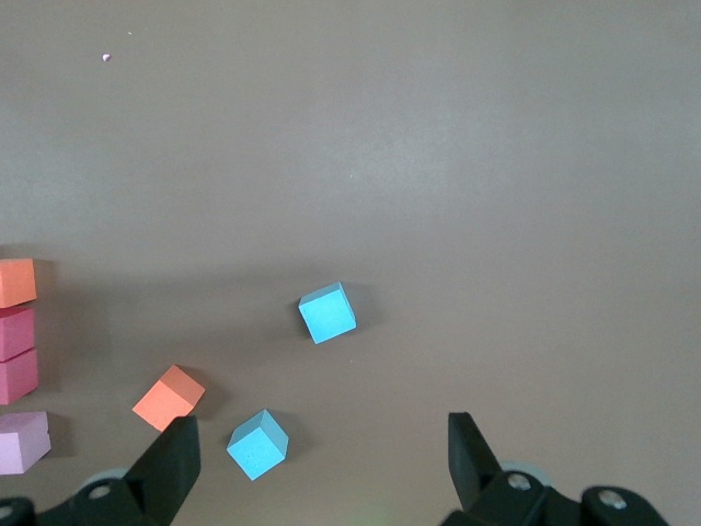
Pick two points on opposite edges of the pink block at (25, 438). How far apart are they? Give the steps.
Real span ≈ 8.0 cm
Edge pixels: (25, 413), (25, 471)
Span in pixels = 471 − 413 = 58 px
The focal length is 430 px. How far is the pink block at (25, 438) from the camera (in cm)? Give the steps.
Distance = focal length × real span / span in pixels = 430 × 8.0 / 58 = 59.3 cm
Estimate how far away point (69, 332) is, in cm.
62.1
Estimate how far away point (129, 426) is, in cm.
64.4
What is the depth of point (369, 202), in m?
0.612
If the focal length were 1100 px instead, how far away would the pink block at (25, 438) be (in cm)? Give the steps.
Distance = focal length × real span / span in pixels = 1100 × 8.0 / 58 = 151.7 cm
